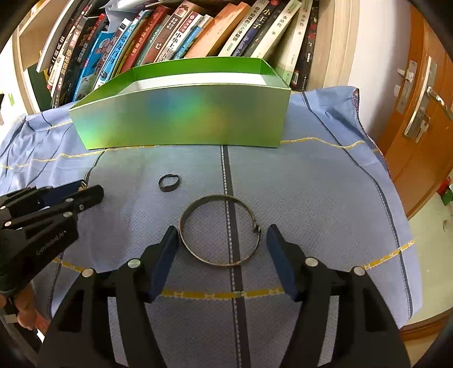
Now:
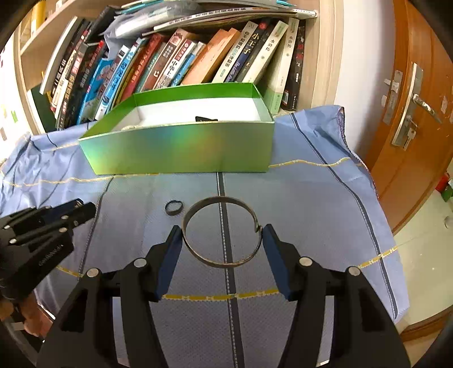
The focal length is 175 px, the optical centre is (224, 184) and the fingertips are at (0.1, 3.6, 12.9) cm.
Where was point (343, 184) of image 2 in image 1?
[361, 168]
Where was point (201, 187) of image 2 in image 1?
[202, 160]
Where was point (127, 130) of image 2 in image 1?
[121, 95]
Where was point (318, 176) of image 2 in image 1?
[334, 156]
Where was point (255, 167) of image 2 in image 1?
[265, 141]
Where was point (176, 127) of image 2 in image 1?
[177, 90]
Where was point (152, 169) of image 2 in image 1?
[147, 142]
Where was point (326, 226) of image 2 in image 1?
[346, 210]
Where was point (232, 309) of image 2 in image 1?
[237, 309]
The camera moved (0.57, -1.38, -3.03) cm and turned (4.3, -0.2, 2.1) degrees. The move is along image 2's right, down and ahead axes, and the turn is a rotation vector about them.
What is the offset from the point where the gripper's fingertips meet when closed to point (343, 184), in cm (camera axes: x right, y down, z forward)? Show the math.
In image 1: (361, 168)
Lens distortion: too large to triangulate
Depth ≈ 19.6 cm
Right of the camera ≈ 16.2 cm
Down from the camera ≈ 0.0 cm
Offset = (right, down, depth) - fingertips = (16.2, 0.0, 19.6) - (0.1, 3.6, 12.9) = (16.1, -3.6, 6.7) cm
Between the fingers? no
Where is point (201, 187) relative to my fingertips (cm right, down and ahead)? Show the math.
In image 1: (202, 160)
Lens distortion: small
Without the rotation = (202, 160) rotated by (-4.3, 0.2, -2.1) degrees = (202, 174)
Parallax in y = 174 - 187 = -13 px
Pixels from centre = 174 - 184 = -10 px
Depth = (focal length * move down - pixels from centre * move ahead) / parallax = (175 * (-1.38) - (-10) * (-3.03)) / (-13) = (-241.5 - 30.3) / (-13) = -271.8 / (-13) = 20.9 cm
Right of the camera = (x - centre x) * depth / focal length = (201 - 224) * 20.9 / 175 = -2.7 cm
Down from the camera = (y - centre y) * depth / focal length = (187 - 184) * 20.9 / 175 = 0.4 cm
Offset = (right, down, depth) - fingertips = (-2.7, 0.4, 20.9) - (0.1, 3.6, 12.9) = (-2.8, -3.2, 8.0) cm
Between the fingers? no
